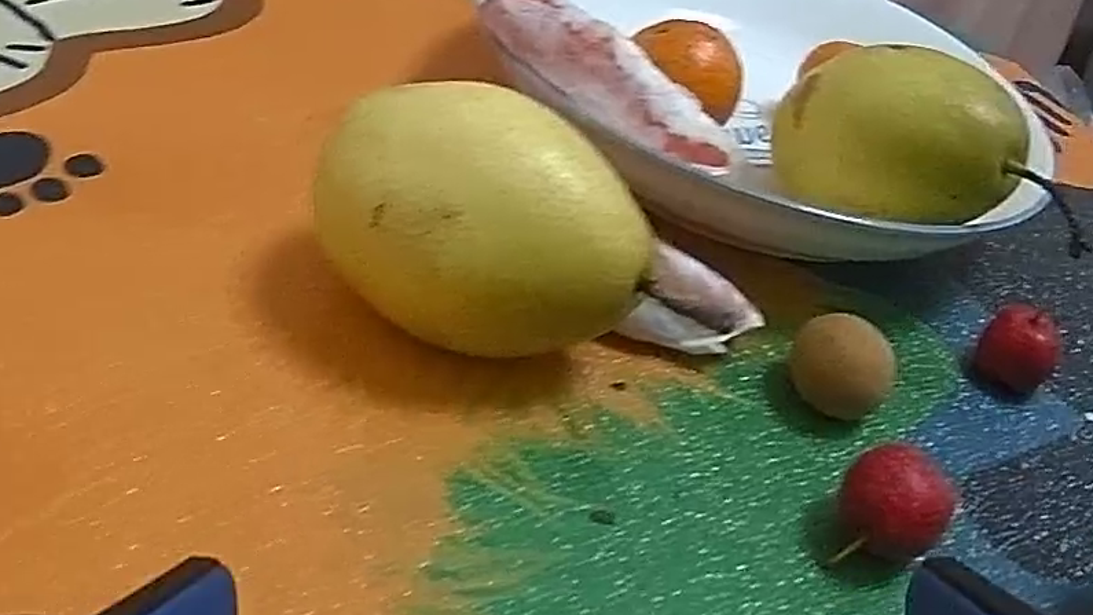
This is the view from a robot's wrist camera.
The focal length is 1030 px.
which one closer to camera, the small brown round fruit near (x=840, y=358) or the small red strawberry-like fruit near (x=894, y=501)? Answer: It's the small red strawberry-like fruit.
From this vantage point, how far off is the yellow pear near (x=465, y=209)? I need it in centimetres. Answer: Approximately 21.0 cm.
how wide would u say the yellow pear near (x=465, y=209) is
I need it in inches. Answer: I'd put it at 3.0 in.
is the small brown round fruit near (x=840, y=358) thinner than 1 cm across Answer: no
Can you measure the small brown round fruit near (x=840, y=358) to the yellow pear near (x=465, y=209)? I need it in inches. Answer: Estimated: 3.9 in.
